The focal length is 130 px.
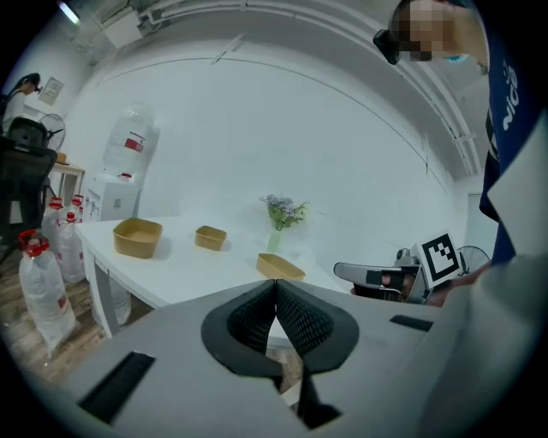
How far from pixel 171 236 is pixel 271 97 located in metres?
1.10

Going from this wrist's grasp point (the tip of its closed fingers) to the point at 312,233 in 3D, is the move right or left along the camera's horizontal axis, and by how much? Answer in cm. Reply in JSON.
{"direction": "right", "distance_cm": 25.0}

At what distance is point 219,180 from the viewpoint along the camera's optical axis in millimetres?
761

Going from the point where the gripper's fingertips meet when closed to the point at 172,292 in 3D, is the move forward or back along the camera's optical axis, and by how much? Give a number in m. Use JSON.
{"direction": "forward", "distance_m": 0.083}

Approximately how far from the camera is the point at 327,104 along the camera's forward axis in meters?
0.81

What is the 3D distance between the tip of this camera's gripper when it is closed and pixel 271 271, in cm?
32.8

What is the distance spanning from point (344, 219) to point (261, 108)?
99.9 cm

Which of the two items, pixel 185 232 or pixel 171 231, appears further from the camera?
pixel 185 232

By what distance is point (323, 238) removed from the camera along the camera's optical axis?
848 mm

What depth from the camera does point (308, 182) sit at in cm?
82.1

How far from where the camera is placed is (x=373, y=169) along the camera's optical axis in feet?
2.87

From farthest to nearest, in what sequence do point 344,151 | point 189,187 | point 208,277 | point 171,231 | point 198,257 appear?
point 344,151, point 189,187, point 171,231, point 198,257, point 208,277

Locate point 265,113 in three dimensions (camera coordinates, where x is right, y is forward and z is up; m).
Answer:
(-0.058, 0.768, 0.741)

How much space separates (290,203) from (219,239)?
1.343ft

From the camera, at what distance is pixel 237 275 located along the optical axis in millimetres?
367

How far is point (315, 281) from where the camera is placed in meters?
0.52

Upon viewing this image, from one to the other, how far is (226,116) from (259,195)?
2.034ft

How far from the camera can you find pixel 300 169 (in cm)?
81.1

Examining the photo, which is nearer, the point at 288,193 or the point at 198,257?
the point at 198,257

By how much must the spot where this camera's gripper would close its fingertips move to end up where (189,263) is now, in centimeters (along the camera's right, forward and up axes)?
(-24.5, 20.6, -7.6)

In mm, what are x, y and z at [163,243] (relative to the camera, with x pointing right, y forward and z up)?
(-363, 344, -83)

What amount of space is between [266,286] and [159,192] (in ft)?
3.39

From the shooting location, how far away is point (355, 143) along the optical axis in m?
0.85

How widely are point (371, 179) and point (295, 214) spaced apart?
0.75m

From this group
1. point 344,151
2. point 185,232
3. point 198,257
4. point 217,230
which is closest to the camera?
point 198,257

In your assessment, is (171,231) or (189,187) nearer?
(171,231)

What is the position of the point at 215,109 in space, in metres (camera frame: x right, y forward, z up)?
(-0.426, 0.727, 0.792)
